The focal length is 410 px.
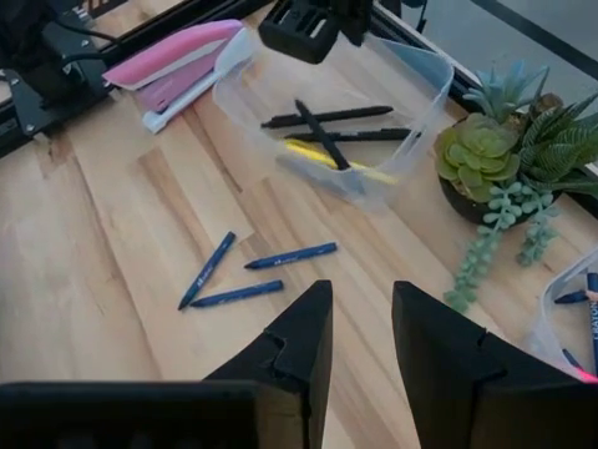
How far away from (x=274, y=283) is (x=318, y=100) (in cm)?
22.5

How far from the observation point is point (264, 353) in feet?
0.218

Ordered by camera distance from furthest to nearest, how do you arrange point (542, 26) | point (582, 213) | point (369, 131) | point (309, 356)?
point (542, 26) > point (369, 131) > point (582, 213) > point (309, 356)

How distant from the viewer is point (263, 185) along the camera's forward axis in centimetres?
43.0

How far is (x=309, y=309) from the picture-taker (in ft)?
0.280

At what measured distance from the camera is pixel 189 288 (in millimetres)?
386

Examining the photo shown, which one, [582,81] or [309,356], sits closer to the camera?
[309,356]

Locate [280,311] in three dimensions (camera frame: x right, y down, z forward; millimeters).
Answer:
(-15, 77, 361)

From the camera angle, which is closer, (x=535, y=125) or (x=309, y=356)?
(x=309, y=356)

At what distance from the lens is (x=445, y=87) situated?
0.394m

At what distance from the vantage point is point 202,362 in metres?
0.356

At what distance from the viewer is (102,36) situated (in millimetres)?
585

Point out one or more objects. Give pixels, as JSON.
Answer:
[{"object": "clear tub", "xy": [344, 119]}]

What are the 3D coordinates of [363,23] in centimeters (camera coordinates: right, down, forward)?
(5.9, -18.3, 36.4)

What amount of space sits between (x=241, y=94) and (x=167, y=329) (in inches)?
11.39

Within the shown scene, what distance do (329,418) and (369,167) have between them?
235mm

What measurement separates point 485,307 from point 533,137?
138 millimetres

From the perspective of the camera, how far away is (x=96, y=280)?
16.66 inches
